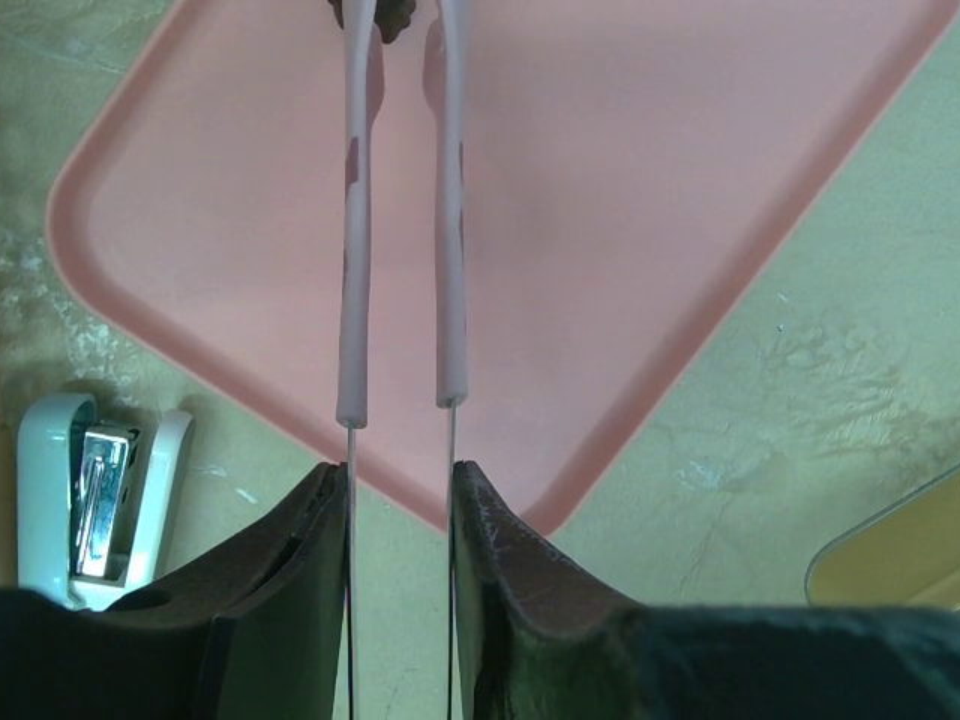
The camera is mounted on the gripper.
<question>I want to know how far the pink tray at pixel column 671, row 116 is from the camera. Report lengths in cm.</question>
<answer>24.3cm.</answer>
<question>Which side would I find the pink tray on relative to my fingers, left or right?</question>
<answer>Right.</answer>
